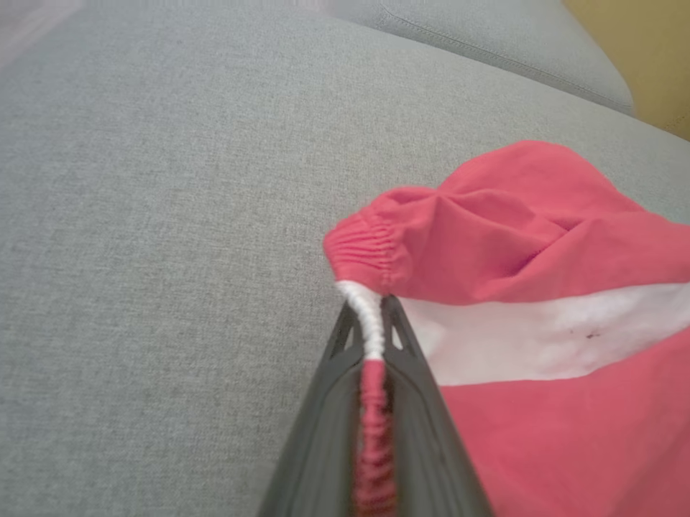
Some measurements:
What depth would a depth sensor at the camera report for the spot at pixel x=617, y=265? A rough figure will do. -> 14 cm
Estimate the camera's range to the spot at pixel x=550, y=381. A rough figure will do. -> 13 cm
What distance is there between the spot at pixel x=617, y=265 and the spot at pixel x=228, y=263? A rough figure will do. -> 17 cm
